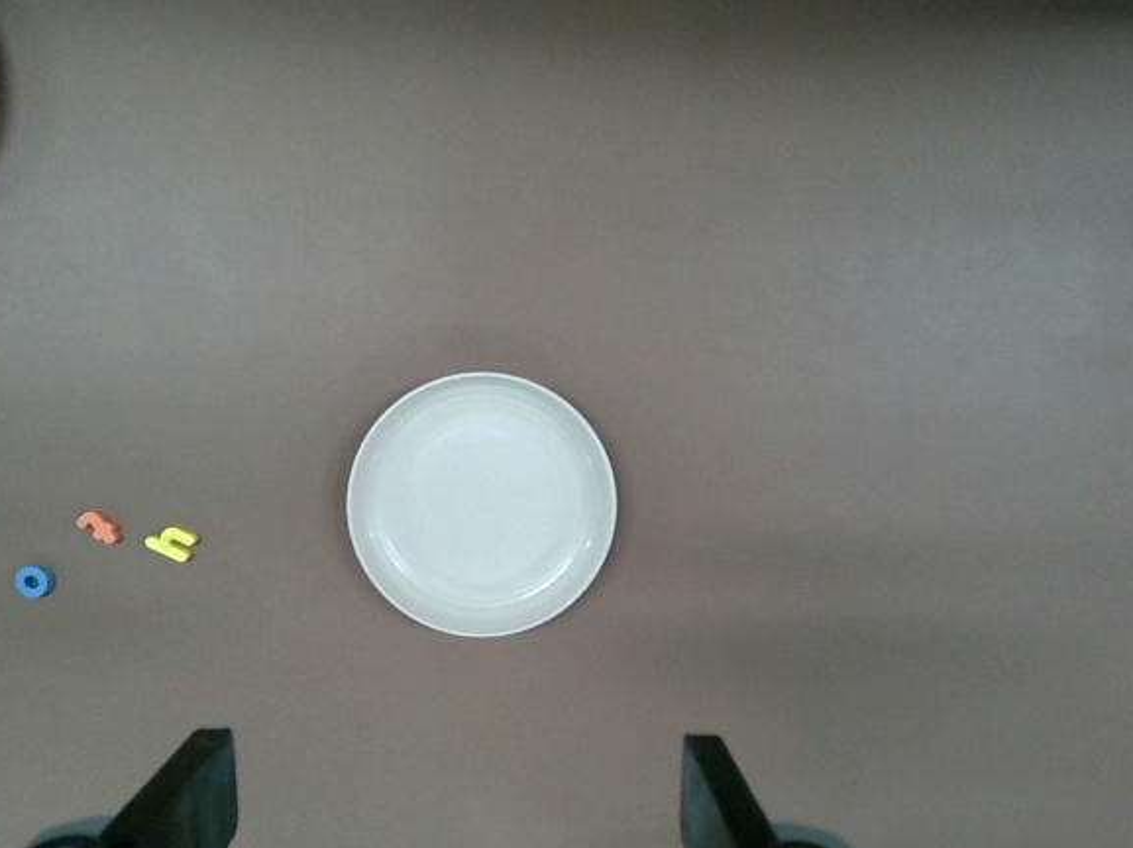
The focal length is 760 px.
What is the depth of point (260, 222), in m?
0.559
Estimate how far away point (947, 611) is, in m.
0.595
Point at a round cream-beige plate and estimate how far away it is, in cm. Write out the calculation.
Position in the image: (482, 503)
Endpoints: (346, 505), (617, 505)
Apparent span = 617 − 346 = 271 px
True span ≈ 20.1 cm
Distance from the camera = focal length × true span / apparent span = 760 × 20.1 / 271 = 56.4 cm
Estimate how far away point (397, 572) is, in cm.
58.2
